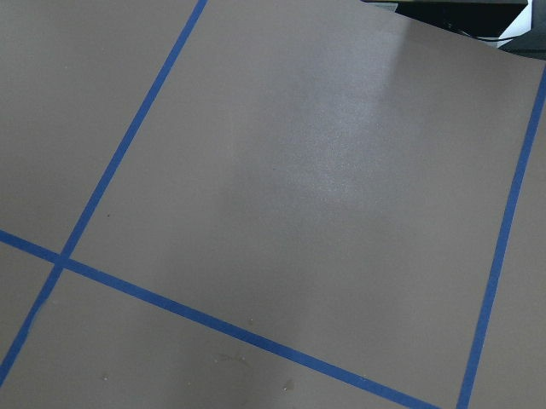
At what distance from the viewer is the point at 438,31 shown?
17.95 inches

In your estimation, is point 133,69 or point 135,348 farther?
point 133,69

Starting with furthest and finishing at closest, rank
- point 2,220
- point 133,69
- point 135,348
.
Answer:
point 133,69
point 2,220
point 135,348

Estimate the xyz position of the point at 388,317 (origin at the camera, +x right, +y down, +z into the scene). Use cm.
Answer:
(11.0, 10.9, 37.4)

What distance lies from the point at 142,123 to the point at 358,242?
0.26 metres

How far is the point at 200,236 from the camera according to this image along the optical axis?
38.8cm

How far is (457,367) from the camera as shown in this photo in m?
0.36

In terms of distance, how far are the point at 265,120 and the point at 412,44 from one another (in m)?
0.19

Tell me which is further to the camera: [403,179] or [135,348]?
[403,179]

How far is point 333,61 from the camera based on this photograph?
1.448ft

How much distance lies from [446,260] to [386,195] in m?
0.09

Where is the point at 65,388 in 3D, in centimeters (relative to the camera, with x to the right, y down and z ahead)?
(-18.6, 16.6, 35.1)

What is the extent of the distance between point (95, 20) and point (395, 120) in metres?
0.35

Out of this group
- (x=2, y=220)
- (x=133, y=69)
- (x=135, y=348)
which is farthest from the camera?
(x=133, y=69)

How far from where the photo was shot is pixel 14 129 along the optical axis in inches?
16.16

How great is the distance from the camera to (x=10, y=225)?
38.6 cm

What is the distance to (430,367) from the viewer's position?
0.36 meters

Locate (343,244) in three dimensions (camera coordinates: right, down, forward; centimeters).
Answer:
(7.0, 4.2, 39.0)

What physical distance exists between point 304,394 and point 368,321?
0.09 meters

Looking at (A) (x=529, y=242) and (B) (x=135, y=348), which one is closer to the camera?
(B) (x=135, y=348)

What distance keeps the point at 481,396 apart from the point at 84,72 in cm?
51.5

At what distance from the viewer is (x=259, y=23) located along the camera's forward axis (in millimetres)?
451

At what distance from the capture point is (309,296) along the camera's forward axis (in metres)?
0.38
